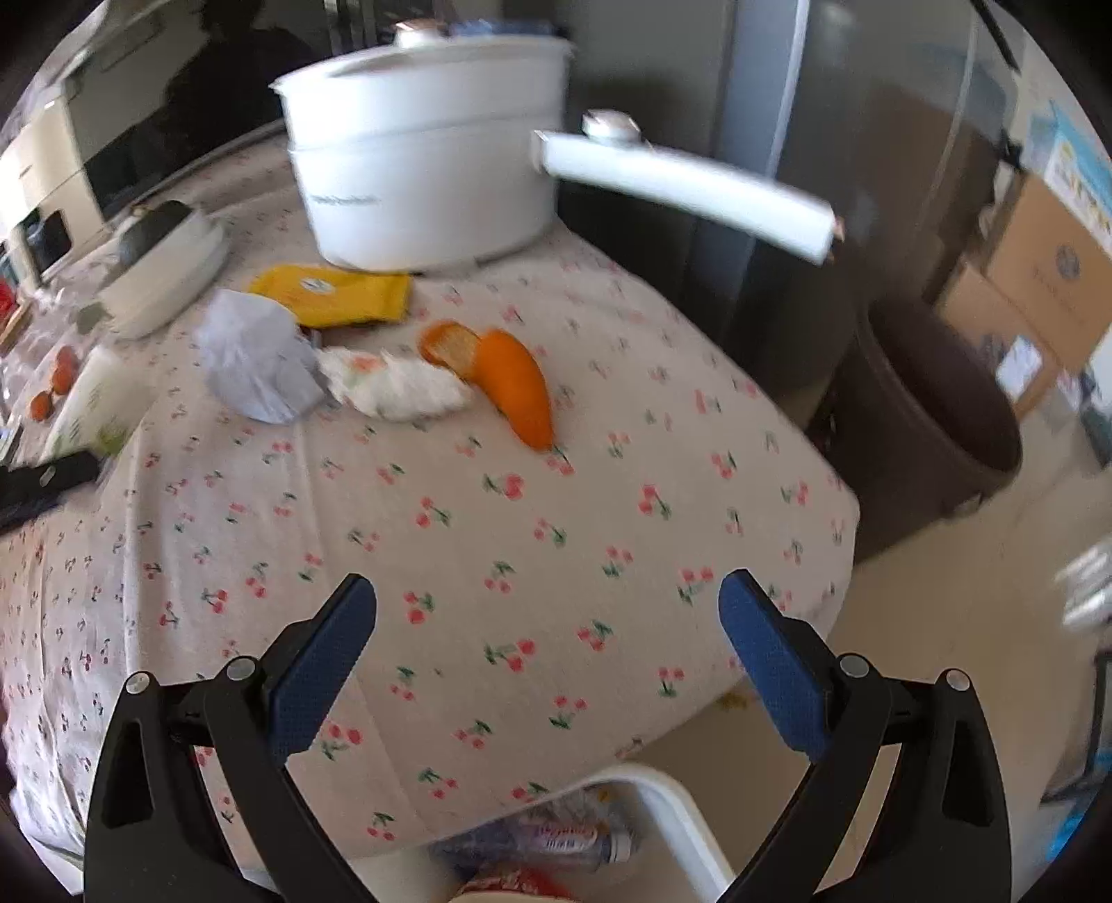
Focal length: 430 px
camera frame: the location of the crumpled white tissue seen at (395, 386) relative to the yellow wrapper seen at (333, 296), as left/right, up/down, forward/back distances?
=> right 2.9 inches; down 3.0 inches; back 2.3 inches
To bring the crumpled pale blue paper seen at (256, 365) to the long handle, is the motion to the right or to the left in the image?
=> right
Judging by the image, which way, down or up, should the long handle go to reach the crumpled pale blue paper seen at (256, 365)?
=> down
